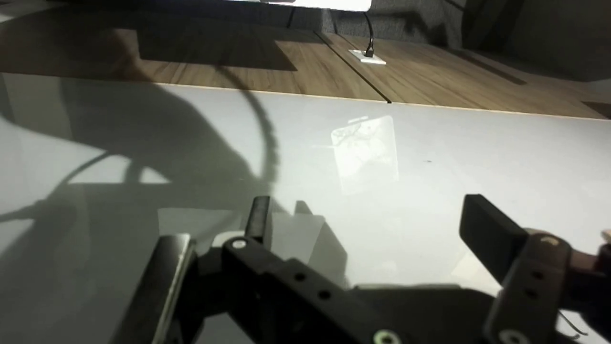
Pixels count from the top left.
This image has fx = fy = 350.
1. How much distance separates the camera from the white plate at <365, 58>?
~108.6 cm
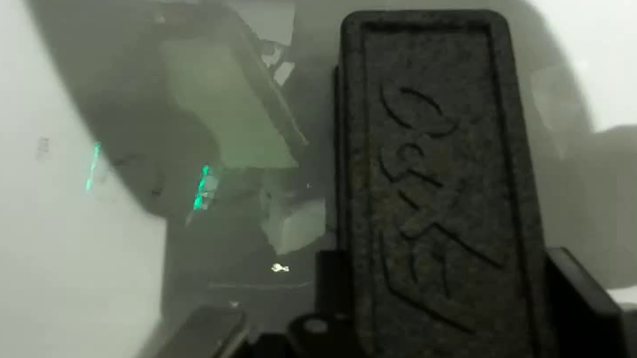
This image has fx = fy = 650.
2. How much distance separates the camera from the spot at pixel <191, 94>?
~21.3 cm
